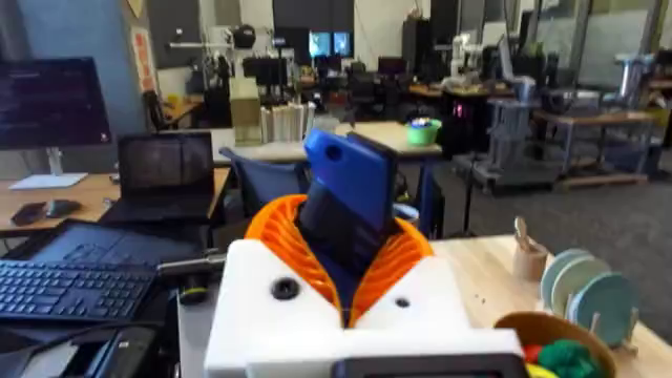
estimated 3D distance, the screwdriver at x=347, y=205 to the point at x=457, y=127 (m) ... 4.41
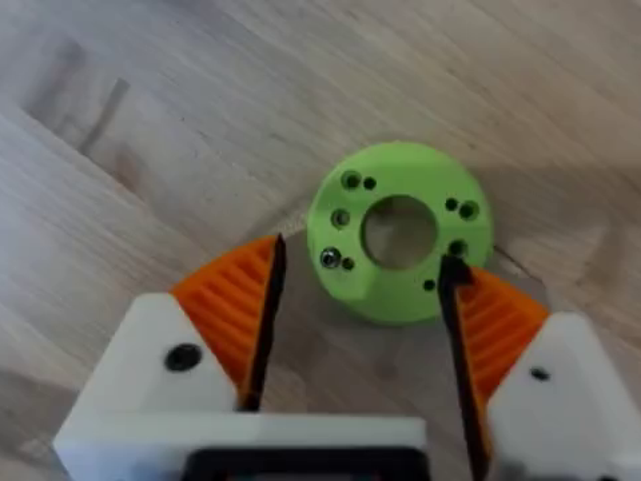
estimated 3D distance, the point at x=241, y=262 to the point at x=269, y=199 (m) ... 0.08
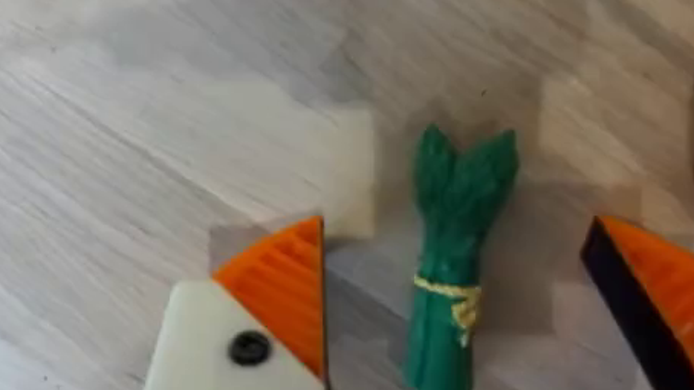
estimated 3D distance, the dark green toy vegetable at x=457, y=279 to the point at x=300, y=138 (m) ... 0.07
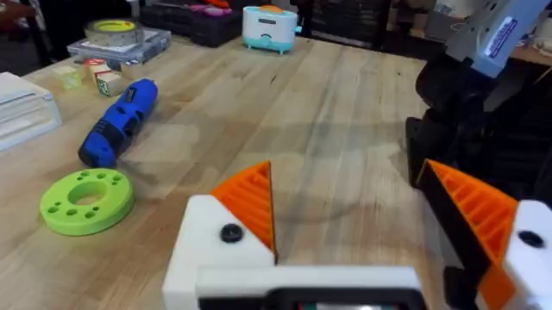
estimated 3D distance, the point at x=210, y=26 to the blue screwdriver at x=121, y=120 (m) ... 0.43
